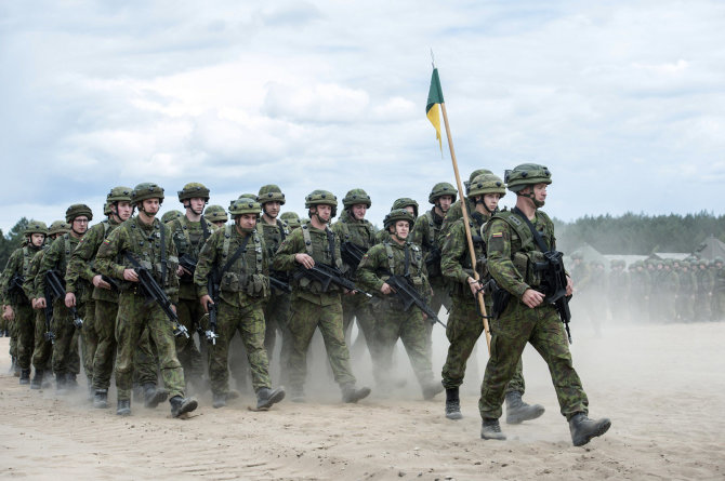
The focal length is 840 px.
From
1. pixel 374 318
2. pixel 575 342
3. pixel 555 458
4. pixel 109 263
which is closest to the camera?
pixel 555 458

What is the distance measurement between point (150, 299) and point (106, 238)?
0.96 metres

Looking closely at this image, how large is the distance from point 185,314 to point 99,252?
183cm

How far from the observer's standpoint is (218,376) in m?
10.2

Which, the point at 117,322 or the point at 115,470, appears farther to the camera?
the point at 117,322

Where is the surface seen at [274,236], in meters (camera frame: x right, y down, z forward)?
(-1.23, -0.06, 11.73)

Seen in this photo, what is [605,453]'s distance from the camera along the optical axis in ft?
22.3

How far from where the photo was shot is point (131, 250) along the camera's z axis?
9.63m

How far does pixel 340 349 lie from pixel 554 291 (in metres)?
3.88

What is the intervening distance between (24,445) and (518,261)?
4.84 meters

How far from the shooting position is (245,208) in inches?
398

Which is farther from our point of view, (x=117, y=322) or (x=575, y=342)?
(x=575, y=342)

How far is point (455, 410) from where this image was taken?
29.0 feet

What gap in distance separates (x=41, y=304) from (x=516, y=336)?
8089 mm

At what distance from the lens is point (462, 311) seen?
887 centimetres

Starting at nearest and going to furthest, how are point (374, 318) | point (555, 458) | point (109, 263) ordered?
point (555, 458) → point (109, 263) → point (374, 318)

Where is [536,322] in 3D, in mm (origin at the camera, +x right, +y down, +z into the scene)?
(1464, 693, 7066)

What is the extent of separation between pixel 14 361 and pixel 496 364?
12009 mm

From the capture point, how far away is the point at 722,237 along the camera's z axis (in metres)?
69.2

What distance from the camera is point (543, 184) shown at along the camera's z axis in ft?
24.0

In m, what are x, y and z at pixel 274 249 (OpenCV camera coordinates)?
(-1.22, 0.12, 11.61)

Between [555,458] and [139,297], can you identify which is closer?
[555,458]

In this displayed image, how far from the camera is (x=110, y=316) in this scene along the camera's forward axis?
33.0 ft
